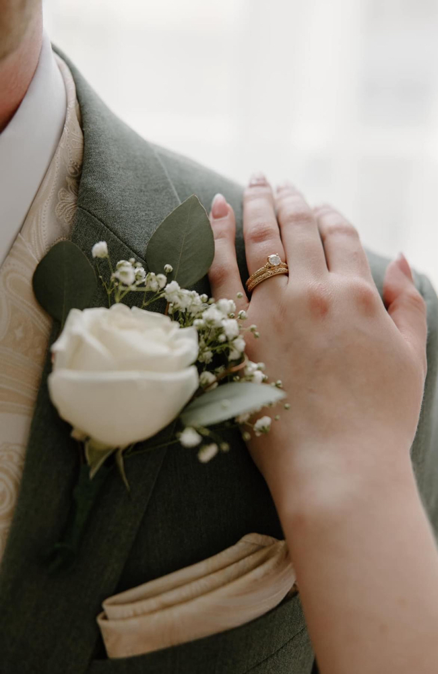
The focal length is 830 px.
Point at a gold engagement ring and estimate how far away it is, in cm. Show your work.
Location: (267, 271)
Opposite edges: (246, 286), (282, 261)
Size in the image = sqrt((282 - 246)**2 + (286 - 261)**2) = 44 px
Real size ~ 2.2 cm
Distance from the camera = focal length * real size / size in the image = 830 * 2.2 / 44 = 41.5 cm
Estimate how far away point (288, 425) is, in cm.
37.5
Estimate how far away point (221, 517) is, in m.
0.39
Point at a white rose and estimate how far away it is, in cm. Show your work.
Location: (122, 373)
Opposite edges: (50, 389), (197, 356)
Size in the image = sqrt((197 - 50)**2 + (389 - 356)**2) = 151 px
Real size ~ 5.5 cm
Distance from the camera = focal length * real size / size in the image = 830 * 5.5 / 151 = 30.2 cm
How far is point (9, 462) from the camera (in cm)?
36.7
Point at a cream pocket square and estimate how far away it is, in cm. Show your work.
Location: (198, 598)
Opposite edges: (102, 637), (290, 561)
Size in the image = sqrt((290 - 102)**2 + (637 - 561)**2) = 203 px
Real size ~ 8.8 cm
Distance from the camera = focal length * real size / size in the image = 830 * 8.8 / 203 = 36.0 cm
